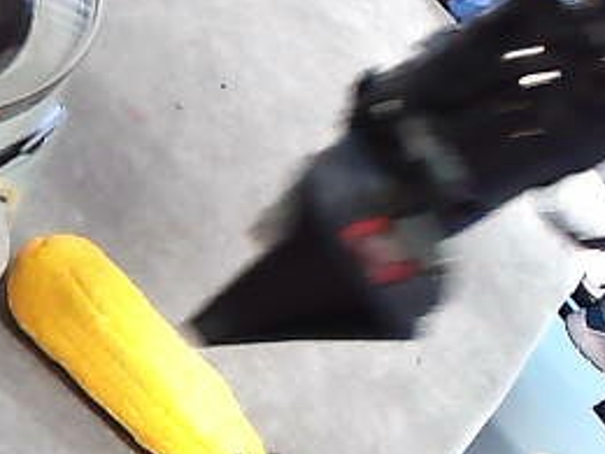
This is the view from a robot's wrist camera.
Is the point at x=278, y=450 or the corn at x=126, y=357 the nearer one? the corn at x=126, y=357
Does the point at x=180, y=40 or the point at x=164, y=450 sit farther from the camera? the point at x=180, y=40
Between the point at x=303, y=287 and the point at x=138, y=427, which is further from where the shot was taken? the point at x=138, y=427
